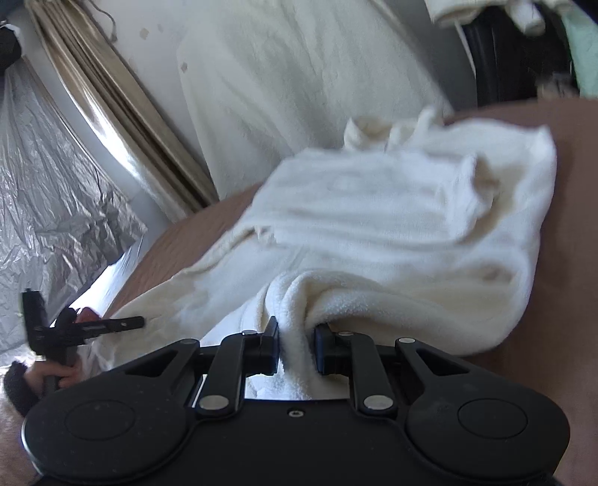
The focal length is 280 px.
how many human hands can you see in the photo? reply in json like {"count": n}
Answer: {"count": 1}
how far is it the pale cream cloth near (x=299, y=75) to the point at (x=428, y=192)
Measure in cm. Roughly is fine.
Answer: about 60 cm
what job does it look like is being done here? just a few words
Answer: folding or handling a white cloth
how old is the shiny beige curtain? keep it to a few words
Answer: can't tell from the photo
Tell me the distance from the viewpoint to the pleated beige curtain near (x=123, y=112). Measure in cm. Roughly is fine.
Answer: about 104 cm
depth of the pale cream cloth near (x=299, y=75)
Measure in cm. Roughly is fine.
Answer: about 68 cm
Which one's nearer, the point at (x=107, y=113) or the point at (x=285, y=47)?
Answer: the point at (x=285, y=47)
